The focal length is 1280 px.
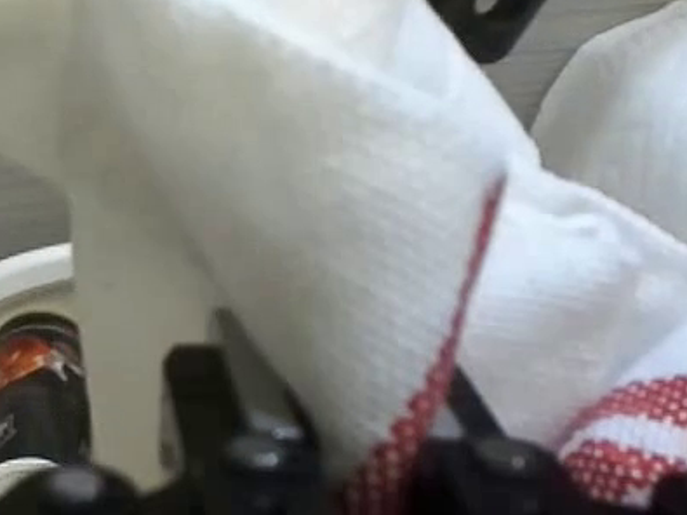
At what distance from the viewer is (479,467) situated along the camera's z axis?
0.14 meters

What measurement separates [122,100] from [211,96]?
0.047 ft

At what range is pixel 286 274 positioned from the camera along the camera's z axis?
14.0 cm

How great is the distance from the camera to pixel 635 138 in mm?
402

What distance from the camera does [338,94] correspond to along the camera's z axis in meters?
0.13

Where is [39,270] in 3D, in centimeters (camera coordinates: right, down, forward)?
(-11.1, 0.5, 45.8)

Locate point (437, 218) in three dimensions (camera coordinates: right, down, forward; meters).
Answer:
(0.009, -0.004, 0.138)

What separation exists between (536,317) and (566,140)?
27.5 centimetres

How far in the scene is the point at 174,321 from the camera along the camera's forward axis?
0.17m

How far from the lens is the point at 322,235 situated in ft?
0.45

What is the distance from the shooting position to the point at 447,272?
0.14 meters

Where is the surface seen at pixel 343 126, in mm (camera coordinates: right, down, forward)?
(0, -13, 133)

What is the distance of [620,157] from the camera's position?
40.4 centimetres

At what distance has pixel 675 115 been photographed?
0.40m
